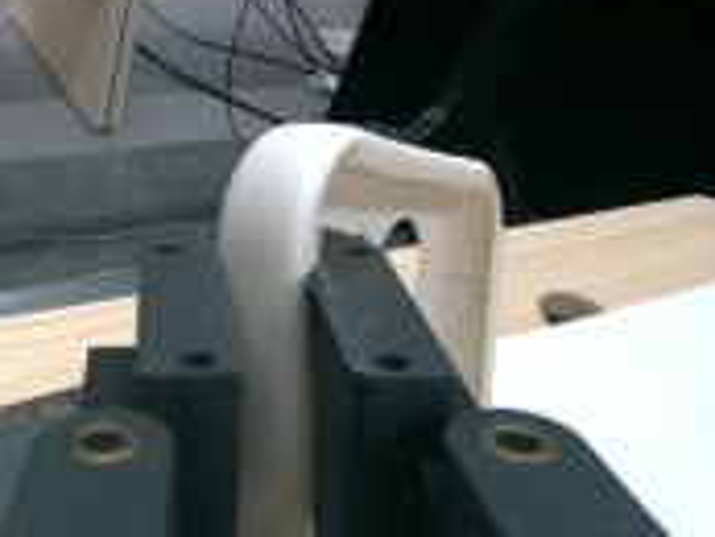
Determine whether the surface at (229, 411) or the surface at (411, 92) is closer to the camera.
surface at (229, 411)
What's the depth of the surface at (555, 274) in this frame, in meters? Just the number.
0.59
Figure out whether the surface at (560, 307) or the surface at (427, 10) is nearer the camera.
surface at (560, 307)
